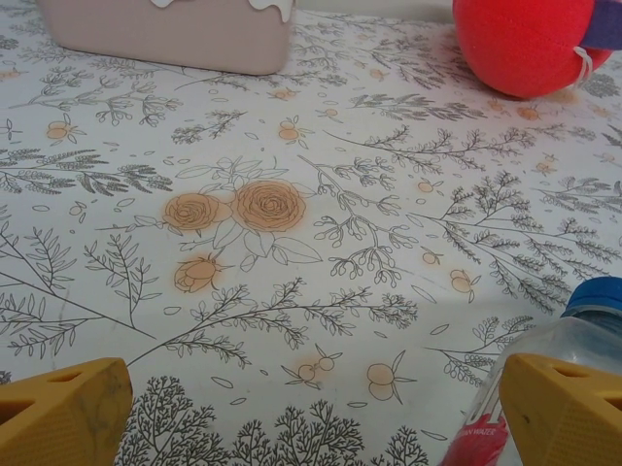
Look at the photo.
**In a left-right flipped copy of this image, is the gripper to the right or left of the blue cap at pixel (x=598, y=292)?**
right

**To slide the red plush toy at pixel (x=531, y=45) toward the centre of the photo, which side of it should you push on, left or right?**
right

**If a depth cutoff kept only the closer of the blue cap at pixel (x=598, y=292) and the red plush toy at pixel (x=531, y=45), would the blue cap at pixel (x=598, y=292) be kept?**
yes

